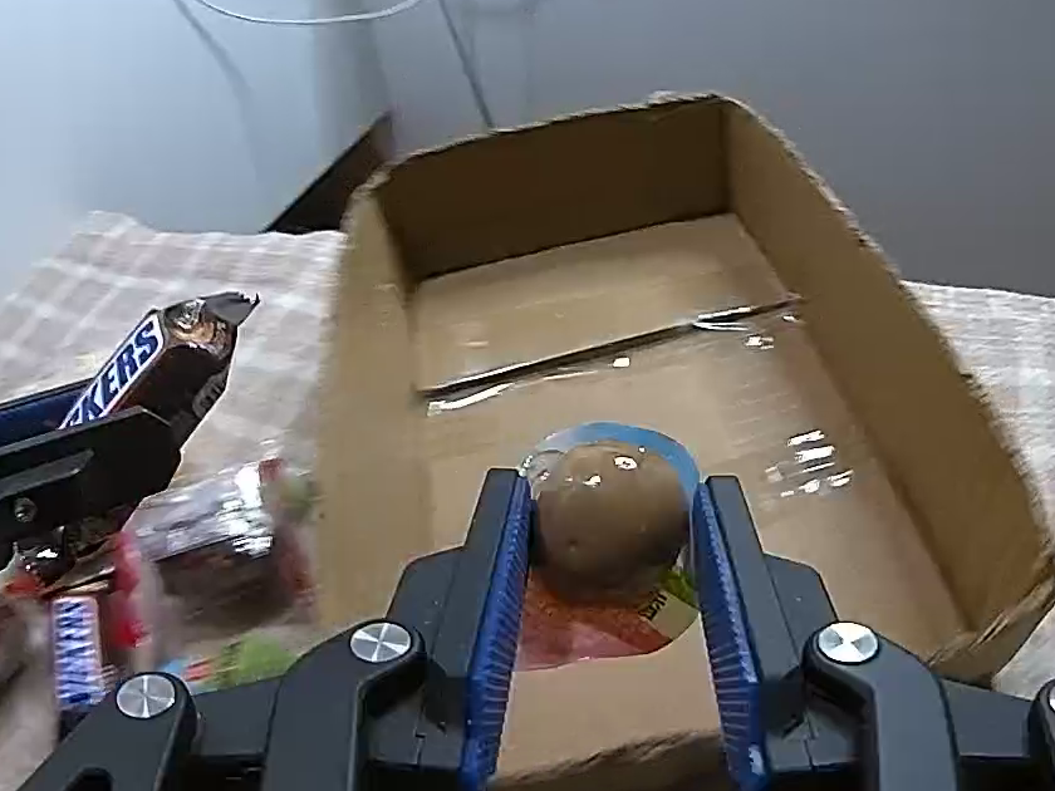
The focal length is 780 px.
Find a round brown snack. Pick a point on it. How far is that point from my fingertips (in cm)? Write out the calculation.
Where the fingertips would meet: pixel (609, 513), depth ≈ 12.9 cm
Round brown snack: pixel (608, 501), depth ≈ 11.7 cm
Ahead = object depth − fingertip depth = 11.7 − 12.9 = -1.2 cm
Right of the fingertips ≈ 0.0 cm
Down from the fingertips ≈ -0.5 cm
Distance = √(ahead² + right² + down²) = √((-1.2)² + 0.0² + (-0.5)²) = 1.3 cm
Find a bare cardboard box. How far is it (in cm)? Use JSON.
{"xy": [567, 240], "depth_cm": 35.4}
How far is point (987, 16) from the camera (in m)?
0.55
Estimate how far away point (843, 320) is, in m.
0.26
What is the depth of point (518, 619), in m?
0.10
